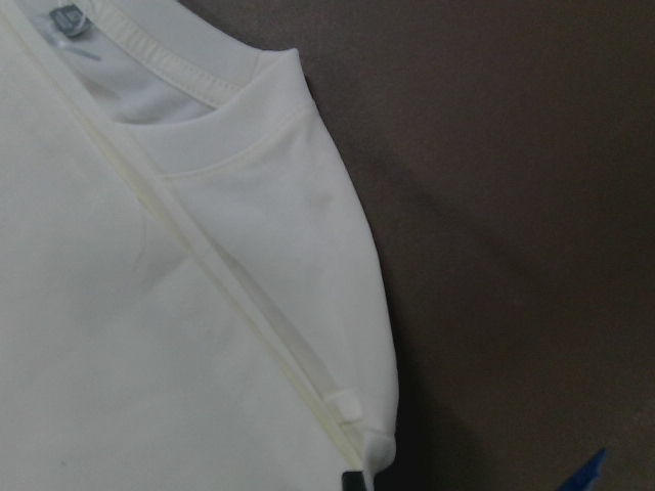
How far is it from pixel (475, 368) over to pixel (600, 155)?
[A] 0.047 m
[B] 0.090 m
B
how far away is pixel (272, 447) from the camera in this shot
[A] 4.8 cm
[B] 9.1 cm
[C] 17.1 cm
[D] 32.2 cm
C
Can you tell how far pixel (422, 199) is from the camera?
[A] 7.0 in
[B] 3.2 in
A
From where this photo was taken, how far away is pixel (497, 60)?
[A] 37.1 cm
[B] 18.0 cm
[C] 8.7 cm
B
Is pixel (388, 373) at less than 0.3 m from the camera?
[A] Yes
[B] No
A
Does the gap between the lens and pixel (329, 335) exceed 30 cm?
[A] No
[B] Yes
A
